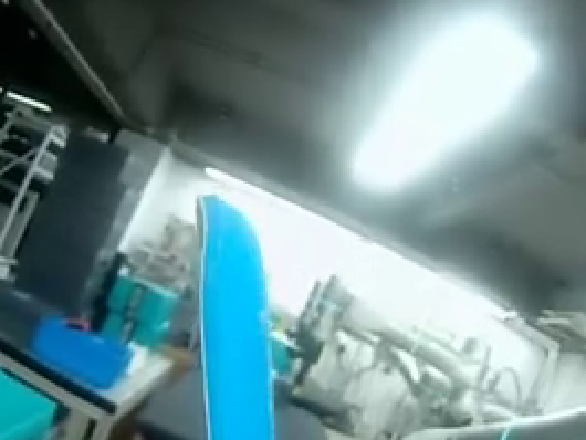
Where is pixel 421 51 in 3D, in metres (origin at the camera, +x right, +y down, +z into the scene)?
(0.885, -1.163, 2.981)

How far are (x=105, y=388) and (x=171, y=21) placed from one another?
394.2 cm

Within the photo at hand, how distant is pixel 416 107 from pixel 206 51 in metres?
2.691

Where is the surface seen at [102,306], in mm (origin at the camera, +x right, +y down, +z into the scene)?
(-851, 374, 1948)

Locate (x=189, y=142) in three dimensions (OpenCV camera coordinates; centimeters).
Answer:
(-139.9, -108.4, 626.2)

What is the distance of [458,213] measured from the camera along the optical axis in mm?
4745

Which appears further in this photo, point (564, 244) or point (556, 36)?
point (564, 244)

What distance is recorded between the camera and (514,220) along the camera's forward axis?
15.070 ft

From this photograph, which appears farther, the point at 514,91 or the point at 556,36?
the point at 514,91

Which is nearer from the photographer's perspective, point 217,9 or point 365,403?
point 217,9

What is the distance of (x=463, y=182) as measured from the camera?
4404 millimetres

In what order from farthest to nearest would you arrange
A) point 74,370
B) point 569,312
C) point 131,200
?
point 569,312, point 131,200, point 74,370

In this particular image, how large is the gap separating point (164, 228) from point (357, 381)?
10.754ft

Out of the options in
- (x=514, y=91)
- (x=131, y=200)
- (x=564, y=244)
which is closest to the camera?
(x=131, y=200)

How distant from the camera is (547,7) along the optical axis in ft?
6.696

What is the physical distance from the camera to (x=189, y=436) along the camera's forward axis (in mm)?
1225

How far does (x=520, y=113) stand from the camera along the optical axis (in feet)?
9.593

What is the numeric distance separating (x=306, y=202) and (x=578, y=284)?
11.825 ft

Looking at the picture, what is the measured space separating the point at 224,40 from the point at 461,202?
277.4 centimetres

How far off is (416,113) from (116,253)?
6.358ft

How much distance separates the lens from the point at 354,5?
2.879m

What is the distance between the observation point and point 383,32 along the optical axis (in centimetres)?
299.4

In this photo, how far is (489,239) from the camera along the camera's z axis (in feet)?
17.606
